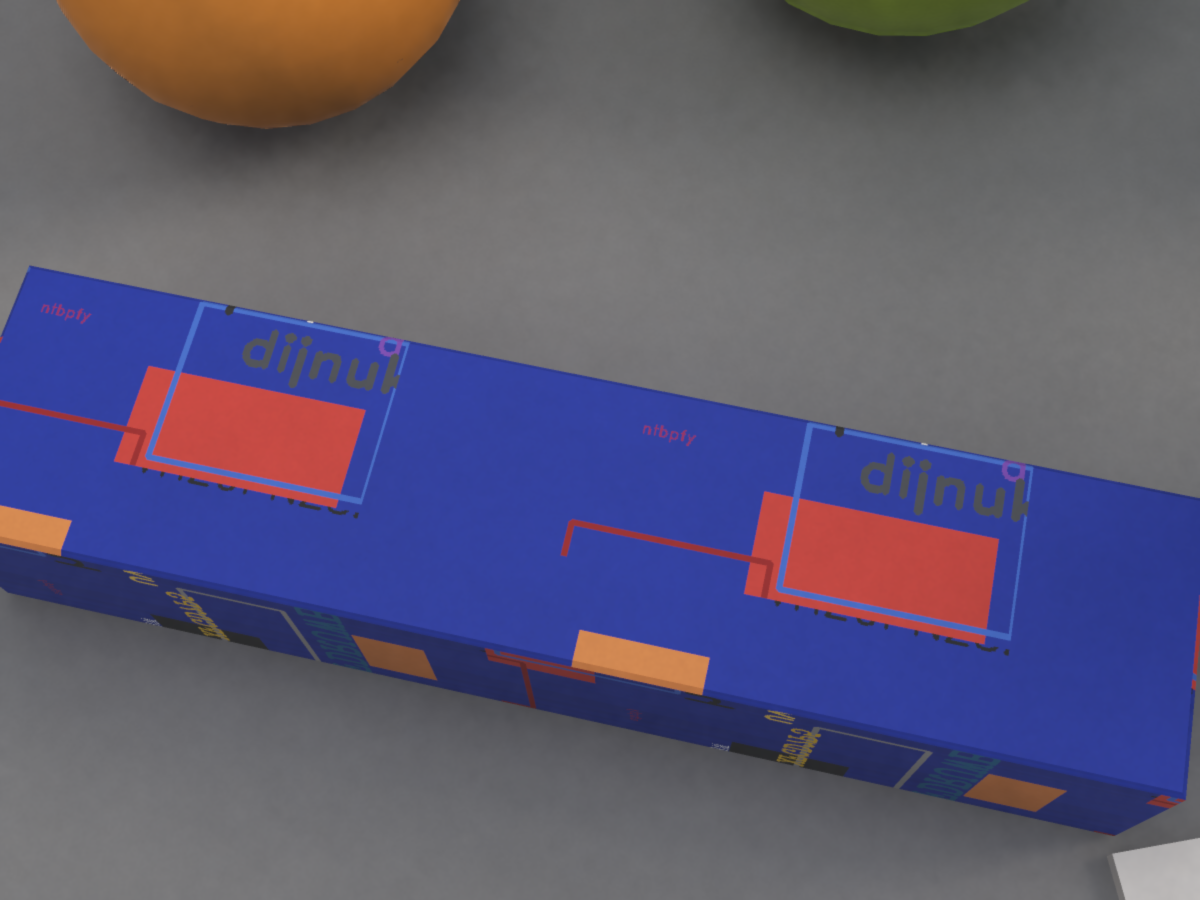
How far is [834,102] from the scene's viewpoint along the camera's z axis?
308 millimetres

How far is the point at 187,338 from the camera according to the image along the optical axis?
0.820ft

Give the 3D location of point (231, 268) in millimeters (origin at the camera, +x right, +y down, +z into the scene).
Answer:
(-69, -34, 296)

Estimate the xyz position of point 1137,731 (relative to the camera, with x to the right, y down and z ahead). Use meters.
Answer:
(0.077, 0.040, 0.225)

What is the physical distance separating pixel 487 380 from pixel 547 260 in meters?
0.056

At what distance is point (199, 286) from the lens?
29.5 centimetres

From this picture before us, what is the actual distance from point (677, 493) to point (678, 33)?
0.117 meters

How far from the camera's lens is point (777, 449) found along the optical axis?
24.1 cm

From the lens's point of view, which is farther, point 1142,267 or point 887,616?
point 1142,267

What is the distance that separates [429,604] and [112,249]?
0.111 metres

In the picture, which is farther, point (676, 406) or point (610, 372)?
point (610, 372)

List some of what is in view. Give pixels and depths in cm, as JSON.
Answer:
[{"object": "box", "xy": [603, 550], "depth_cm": 23.6}]

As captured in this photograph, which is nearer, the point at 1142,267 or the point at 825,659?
the point at 825,659

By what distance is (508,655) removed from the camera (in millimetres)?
232

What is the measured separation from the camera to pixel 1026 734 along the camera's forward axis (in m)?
0.225

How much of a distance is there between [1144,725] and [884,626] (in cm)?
3.9

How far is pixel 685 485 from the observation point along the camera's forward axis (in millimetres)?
239

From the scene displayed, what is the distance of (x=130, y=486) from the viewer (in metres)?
0.241
